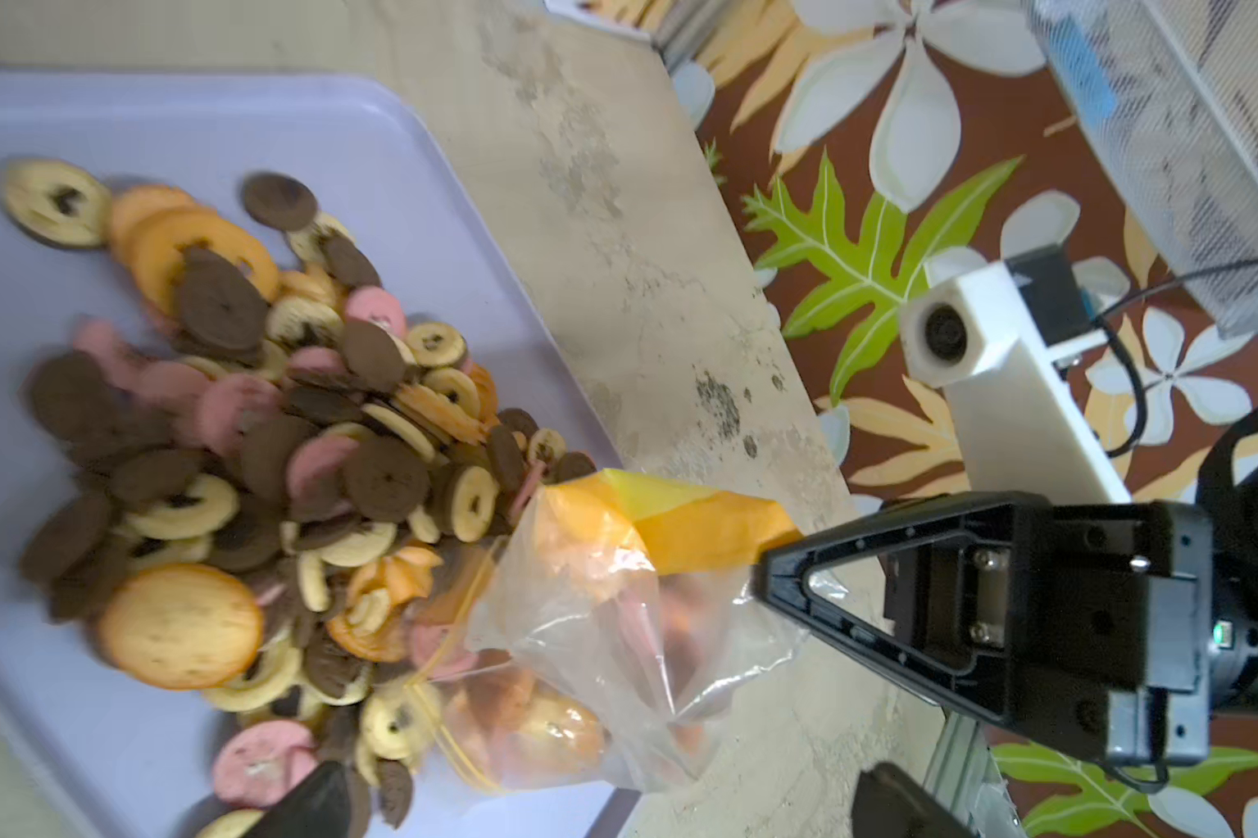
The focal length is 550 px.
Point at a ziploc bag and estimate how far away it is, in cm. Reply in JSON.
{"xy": [591, 632], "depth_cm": 16.3}
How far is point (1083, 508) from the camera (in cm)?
17.2
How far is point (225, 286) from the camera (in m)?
0.208
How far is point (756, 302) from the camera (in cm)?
54.7
